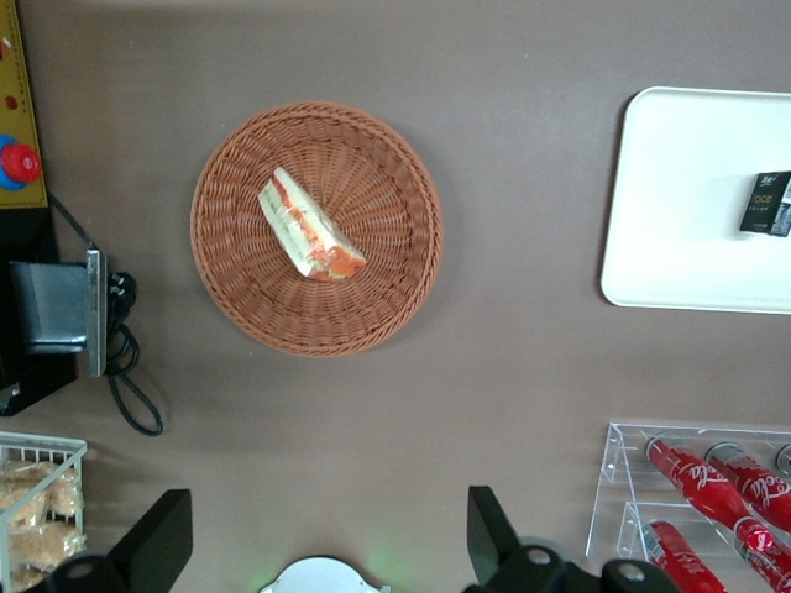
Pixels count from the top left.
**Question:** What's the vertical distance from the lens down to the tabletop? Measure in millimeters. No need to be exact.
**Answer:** 616 mm

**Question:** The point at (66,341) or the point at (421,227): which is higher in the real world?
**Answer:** the point at (66,341)

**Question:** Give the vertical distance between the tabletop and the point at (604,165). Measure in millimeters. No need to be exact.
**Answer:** 0 mm

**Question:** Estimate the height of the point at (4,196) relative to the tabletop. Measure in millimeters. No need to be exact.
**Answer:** 83 mm

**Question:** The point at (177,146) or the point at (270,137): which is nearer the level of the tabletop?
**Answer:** the point at (177,146)

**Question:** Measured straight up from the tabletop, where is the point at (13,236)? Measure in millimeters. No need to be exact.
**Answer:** 78 mm

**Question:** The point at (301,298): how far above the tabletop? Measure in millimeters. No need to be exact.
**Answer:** 15 mm

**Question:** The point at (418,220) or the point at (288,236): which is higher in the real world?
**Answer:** the point at (288,236)

